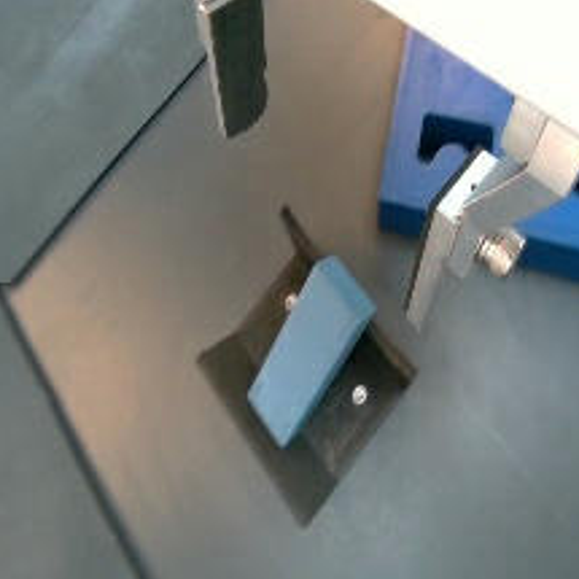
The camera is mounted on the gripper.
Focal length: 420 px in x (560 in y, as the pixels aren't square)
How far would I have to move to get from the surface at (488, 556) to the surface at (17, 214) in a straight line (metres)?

The actual distance between the surface at (488, 556) and the surface at (17, 214) is close to 0.443 metres.

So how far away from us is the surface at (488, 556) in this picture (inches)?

The z-distance from the camera to the surface at (488, 556) is 11.5 inches.

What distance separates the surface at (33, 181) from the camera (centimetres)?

The distance from the camera to the surface at (33, 181) is 38.5 centimetres.

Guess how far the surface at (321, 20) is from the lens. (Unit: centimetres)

The range from the camera to the surface at (321, 20) is 39.6 centimetres.

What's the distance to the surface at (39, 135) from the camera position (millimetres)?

The camera sees the surface at (39, 135) at a depth of 377 millimetres.

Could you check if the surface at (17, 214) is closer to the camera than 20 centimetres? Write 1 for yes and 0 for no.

0

